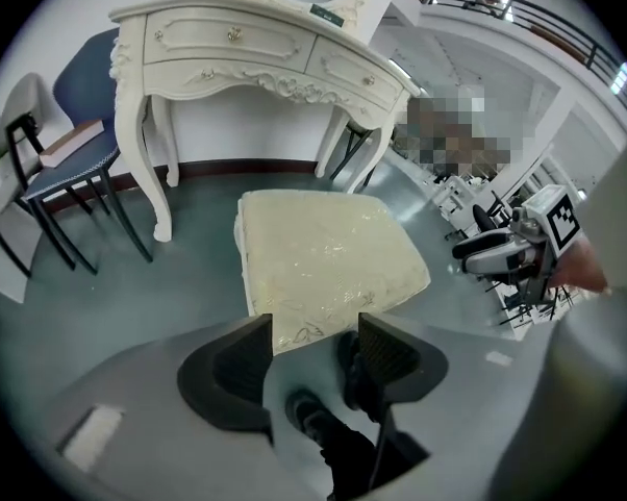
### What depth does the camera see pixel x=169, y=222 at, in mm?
Roughly 474 mm

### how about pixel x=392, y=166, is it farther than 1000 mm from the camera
Yes

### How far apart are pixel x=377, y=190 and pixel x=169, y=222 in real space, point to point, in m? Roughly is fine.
Roughly 1.56 m

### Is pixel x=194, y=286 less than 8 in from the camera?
No

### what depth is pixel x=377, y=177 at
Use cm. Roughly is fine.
Roughly 158 cm

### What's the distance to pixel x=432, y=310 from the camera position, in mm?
Roughly 810 mm

